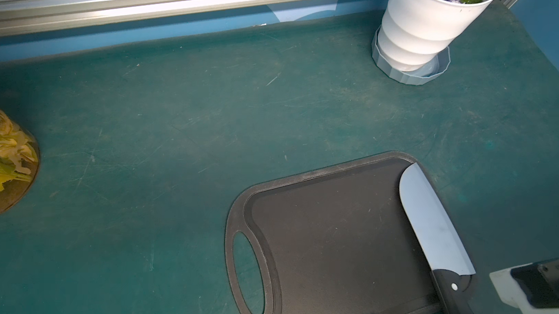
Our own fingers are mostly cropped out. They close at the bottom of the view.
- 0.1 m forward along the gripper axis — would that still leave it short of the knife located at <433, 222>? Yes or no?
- Yes
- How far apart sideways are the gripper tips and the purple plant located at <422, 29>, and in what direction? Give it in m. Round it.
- 0.24 m right
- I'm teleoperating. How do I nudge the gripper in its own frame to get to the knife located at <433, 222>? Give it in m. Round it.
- 0.25 m right; 0.09 m down; 0.19 m forward
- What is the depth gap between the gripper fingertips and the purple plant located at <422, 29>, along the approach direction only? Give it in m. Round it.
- Around 0.31 m
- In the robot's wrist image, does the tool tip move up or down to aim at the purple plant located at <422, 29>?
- Up
